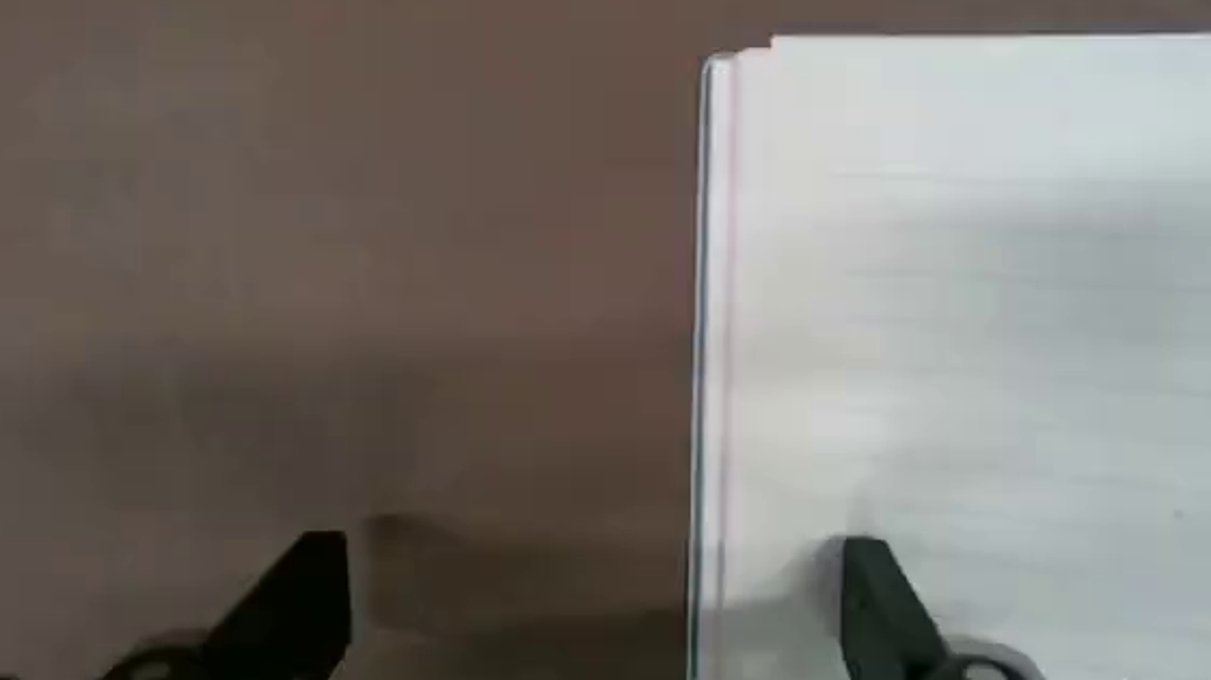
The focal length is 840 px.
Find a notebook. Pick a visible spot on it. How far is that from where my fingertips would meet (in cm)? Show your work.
Where the fingertips would meet: at (598, 547), depth ≈ 15.6 cm
Notebook: at (1015, 283), depth ≈ 13.8 cm
Ahead = object depth - fingertip depth = 13.8 - 15.6 = -1.8 cm
Right of the fingertips ≈ 7.0 cm
Down from the fingertips ≈ -4.9 cm
Straight-line distance = √(ahead² + right² + down²) = √((-1.8)² + 7.0² + (-4.9)²) = 8.7 cm
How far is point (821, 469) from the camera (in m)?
0.14
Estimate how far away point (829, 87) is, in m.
0.14
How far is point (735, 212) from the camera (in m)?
0.14
